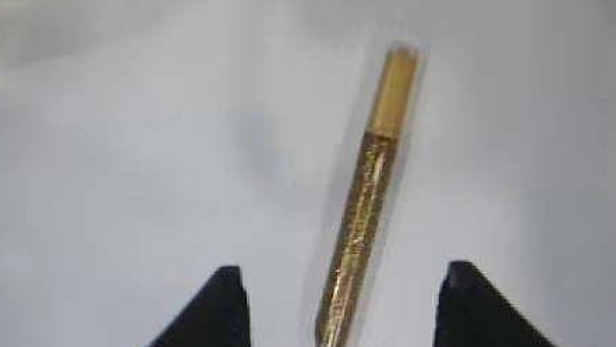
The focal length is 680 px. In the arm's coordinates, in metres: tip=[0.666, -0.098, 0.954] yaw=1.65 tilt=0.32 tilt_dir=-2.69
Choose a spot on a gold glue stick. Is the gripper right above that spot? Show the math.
Gold glue stick: at (365, 209)
Going straight down, the gripper lands at: (375, 158)
Error right in the image: about -0.004 m
Error up in the image: about -0.020 m
Image right, in the arm's axes = (cos(yaw), sin(yaw)) = (cos(1.65), sin(1.65)) = (-0.079, 0.997)
Image up, in the arm's axes = (-sin(yaw), cos(yaw)) = (-0.997, -0.079)
Move = error right * image right + error up * image up = -0.004 * (-0.079, 0.997) + (-0.020) * (-0.997, -0.079) = (0.020, -0.002) m
Target = tip + move = (0.666, -0.098) + (0.020, -0.002) = (0.686, -0.100) m
Length of the move = sqrt(0.020^2 + (-0.002)^2) = 0.02010 m
Lined up (within 0.02 m)? 0.02010 >= 0.02, so no
